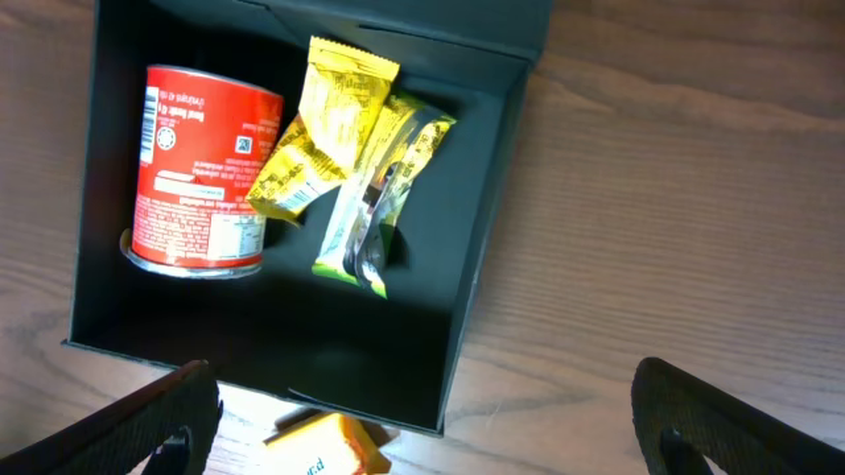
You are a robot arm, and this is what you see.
To reach the yellow wrapper located at x=350, y=77, the hand has to go left.
The straight-line distance between the gripper tips and the yellow-green snack packet located at x=412, y=126 is 17 cm.
To be aimed dead at the yellow wrapper located at x=350, y=77, I should move in my camera view up.
The fingertips would draw even with the can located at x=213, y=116 after a forward move of 14 cm.
Relative to the gripper, the can is on the left.
